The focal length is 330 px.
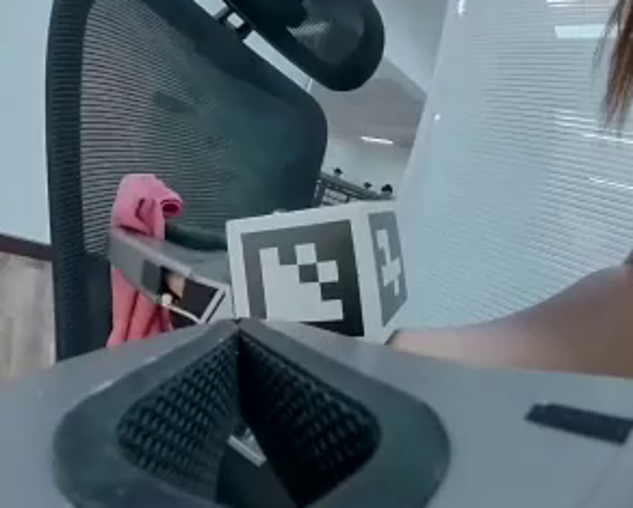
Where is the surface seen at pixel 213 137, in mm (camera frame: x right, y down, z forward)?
(-123, -139, 367)

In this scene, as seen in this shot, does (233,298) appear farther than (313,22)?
No

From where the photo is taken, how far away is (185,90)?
31.3 cm

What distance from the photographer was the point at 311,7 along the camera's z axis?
35.7cm

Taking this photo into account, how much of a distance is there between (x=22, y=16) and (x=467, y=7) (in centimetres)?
198.6

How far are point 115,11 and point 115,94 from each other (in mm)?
84

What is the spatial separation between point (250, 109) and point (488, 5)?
4.470 ft

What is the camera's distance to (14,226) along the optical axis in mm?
1155

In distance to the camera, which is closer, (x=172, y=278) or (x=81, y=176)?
(x=172, y=278)

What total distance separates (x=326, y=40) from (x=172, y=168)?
29.6cm

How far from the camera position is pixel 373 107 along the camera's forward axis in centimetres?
203.7

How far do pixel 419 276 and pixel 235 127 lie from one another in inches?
43.35

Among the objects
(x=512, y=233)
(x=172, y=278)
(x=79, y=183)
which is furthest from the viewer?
(x=512, y=233)

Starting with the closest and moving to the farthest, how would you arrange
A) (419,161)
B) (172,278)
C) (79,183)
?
(172,278) → (79,183) → (419,161)

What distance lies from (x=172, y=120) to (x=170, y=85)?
0.039 metres

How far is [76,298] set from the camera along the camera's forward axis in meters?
0.242

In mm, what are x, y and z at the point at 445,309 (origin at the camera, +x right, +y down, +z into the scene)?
(474, 214, 1270)

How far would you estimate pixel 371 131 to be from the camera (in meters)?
2.118

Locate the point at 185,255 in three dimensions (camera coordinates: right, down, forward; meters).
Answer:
(-0.083, 0.004, 0.204)

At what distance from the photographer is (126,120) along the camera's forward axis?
251 mm

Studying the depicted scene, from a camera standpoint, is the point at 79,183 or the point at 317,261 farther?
the point at 79,183

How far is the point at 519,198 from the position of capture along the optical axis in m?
1.103

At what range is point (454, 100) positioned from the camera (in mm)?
1251
